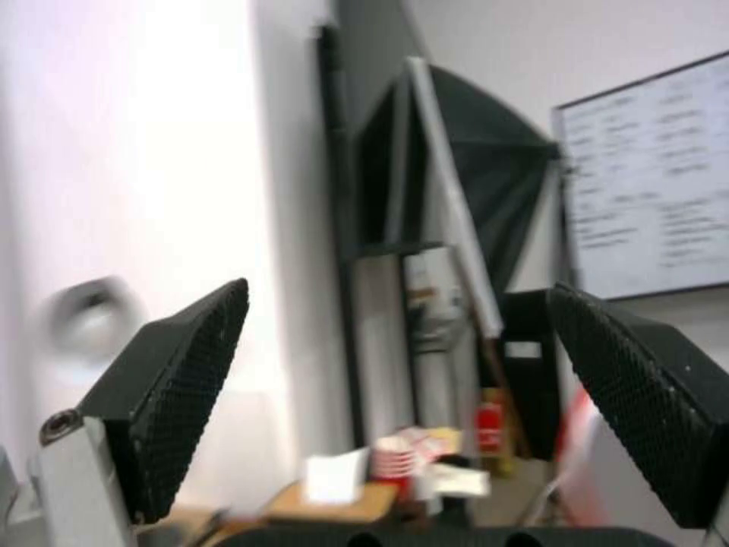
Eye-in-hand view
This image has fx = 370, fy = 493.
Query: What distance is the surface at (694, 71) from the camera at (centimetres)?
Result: The camera depth at the surface at (694, 71) is 183.0 centimetres.
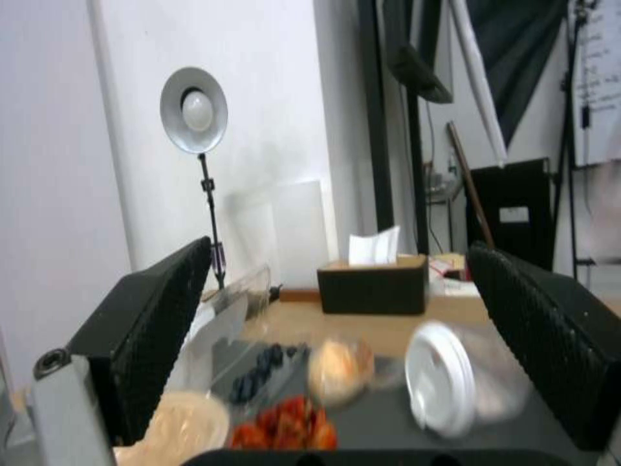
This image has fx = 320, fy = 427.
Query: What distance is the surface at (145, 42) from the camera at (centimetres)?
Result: The camera depth at the surface at (145, 42) is 103.6 centimetres.
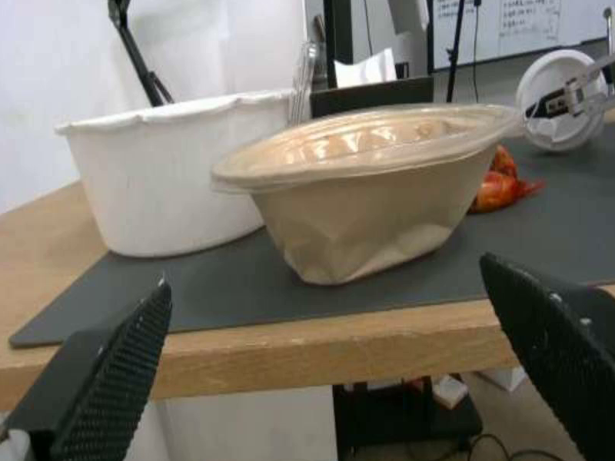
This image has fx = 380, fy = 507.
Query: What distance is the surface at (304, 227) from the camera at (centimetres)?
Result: The camera depth at the surface at (304, 227) is 20.9 centimetres.
